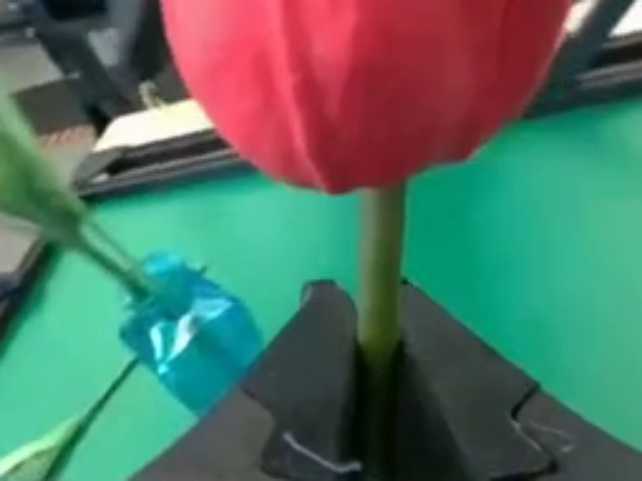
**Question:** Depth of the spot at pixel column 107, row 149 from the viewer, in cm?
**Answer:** Looks like 93.0 cm.

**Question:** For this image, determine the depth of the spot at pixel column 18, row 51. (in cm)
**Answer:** About 425.7 cm.

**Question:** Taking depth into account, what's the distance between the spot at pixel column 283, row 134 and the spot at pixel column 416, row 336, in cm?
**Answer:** About 2.6 cm.

